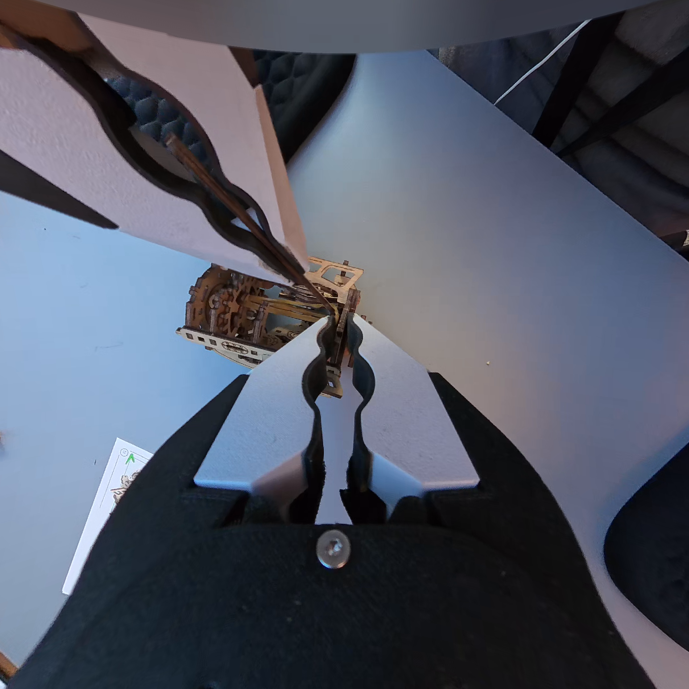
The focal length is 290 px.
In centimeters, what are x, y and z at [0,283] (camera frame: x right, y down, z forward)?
(-27.3, -4.8, 23.0)

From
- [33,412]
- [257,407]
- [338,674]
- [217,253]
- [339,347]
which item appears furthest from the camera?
[33,412]

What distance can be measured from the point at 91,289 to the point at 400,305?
237 mm

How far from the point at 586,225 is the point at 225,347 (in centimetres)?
24.2

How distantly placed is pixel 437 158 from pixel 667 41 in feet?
0.35

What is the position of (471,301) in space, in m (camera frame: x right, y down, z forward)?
(0.089, -0.030, 0.205)

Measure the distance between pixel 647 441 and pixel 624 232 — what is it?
0.463ft

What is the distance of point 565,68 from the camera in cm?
17.0

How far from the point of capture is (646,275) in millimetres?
195

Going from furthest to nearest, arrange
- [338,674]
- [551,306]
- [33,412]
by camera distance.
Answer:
[33,412]
[551,306]
[338,674]

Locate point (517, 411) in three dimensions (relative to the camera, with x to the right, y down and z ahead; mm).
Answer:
(121, 48, 206)

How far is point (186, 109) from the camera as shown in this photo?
8.0cm

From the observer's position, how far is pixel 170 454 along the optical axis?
7.0 cm

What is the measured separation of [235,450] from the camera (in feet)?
0.23

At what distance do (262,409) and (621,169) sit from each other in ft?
0.96

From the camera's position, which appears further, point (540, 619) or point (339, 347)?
point (339, 347)

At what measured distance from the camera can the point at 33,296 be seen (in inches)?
9.01

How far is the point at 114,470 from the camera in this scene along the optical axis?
23.0 centimetres

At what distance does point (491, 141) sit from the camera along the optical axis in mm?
199

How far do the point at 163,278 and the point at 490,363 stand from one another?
248 mm

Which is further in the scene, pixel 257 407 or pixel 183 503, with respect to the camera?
pixel 257 407

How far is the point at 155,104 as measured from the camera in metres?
0.20

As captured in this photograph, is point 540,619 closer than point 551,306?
Yes
